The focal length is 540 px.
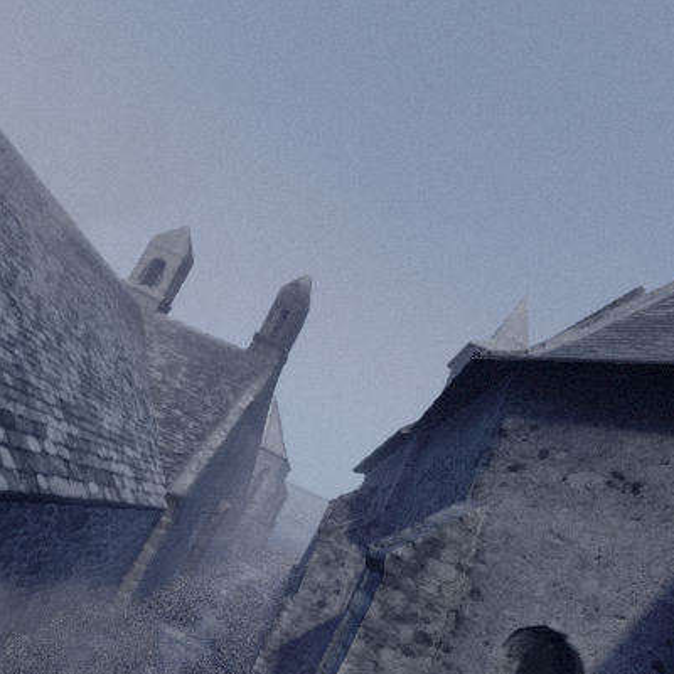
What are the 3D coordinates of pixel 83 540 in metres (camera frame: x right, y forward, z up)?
(-4.74, 9.71, -3.84)

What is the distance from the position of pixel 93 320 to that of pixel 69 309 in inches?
65.1

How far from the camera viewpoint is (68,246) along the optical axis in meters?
15.0

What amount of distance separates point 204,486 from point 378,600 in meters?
10.9

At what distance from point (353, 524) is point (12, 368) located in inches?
329

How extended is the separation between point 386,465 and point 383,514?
472 centimetres

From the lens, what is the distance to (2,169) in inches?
487

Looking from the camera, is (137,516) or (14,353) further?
(137,516)

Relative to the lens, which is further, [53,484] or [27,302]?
[27,302]

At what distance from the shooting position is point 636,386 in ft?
22.3

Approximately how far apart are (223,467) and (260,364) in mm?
4457

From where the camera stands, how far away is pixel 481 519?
23.3 feet

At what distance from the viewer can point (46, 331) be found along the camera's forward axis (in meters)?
10.2

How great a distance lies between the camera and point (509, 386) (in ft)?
26.8

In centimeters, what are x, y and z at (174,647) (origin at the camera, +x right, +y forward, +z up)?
(-386, 1208, -742)

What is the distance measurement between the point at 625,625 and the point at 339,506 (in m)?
12.5

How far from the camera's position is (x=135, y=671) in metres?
9.23

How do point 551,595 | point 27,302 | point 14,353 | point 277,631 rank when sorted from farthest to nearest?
point 277,631 > point 27,302 > point 14,353 > point 551,595

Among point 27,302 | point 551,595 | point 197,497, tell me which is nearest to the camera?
point 551,595

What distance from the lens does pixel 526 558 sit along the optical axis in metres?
6.50

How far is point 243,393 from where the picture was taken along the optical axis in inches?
759

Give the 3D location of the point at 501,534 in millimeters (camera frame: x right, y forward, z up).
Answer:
(2173, 6908, -2652)

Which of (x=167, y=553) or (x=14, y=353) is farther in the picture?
(x=167, y=553)
